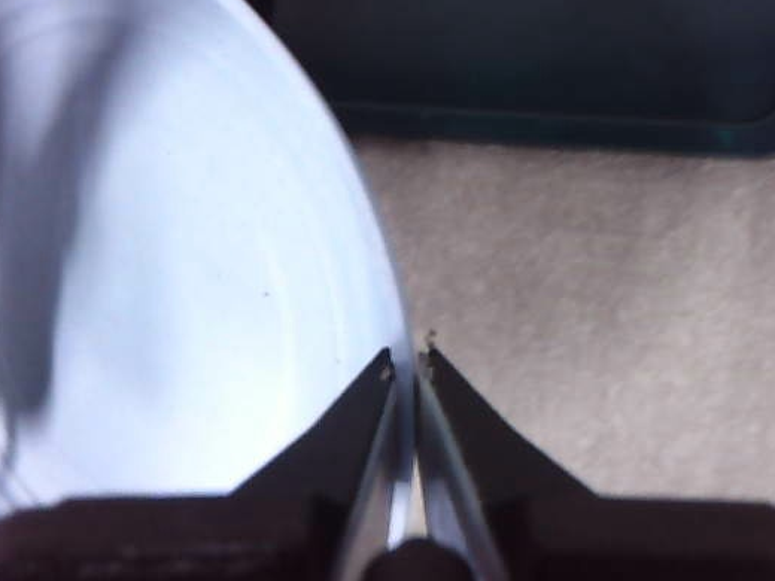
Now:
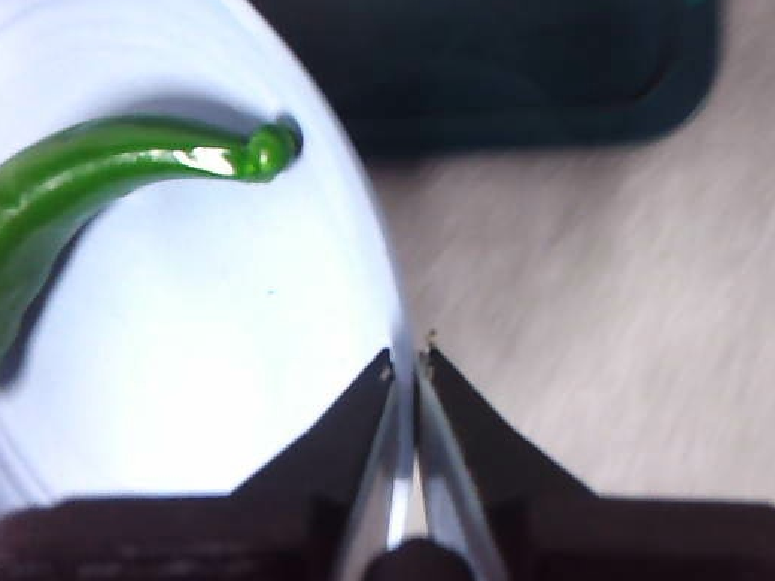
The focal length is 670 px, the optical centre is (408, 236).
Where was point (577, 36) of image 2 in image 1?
[711, 59]
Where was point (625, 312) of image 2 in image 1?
[719, 305]
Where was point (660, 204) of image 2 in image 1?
[766, 214]
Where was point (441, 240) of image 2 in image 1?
[553, 223]
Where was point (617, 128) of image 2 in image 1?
[737, 142]
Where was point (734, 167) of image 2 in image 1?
out of view
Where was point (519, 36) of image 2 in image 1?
[657, 52]
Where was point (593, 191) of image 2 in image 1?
[705, 195]
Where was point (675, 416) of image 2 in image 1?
[753, 403]
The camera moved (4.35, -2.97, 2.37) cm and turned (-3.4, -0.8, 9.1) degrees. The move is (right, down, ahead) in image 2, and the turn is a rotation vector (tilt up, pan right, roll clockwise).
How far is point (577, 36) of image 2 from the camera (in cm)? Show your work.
Match in image 1: (711, 59)
Lens distortion: small
Without the rotation = (711, 59) rotated by (3.4, 0.8, -9.1) degrees = (693, -33)
Parallax in x = 693 − 577 = 116 px
Pixels from centre = 693 − 408 = 285 px
Depth = (focal length × move right − pixels from centre × move ahead) / parallax = (670 × 4.35 − 285 × 2.37) / 116 = (2914.5 − 675.45) / 116 = 2239.05 / 116 = 19.3 cm
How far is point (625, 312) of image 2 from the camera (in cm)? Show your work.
Match in image 1: (719, 305)
Lens distortion: small
Without the rotation = (719, 305) rotated by (3.4, 0.8, -9.1) degrees = (734, 215)
Parallax in x = 734 − 625 = 109 px
Pixels from centre = 734 − 408 = 326 px
Depth = (focal length × move right − pixels from centre × move ahead) / parallax = (670 × 4.35 − 326 × 2.37) / 109 = (2914.5 − 772.62) / 109 = 2141.88 / 109 = 19.7 cm
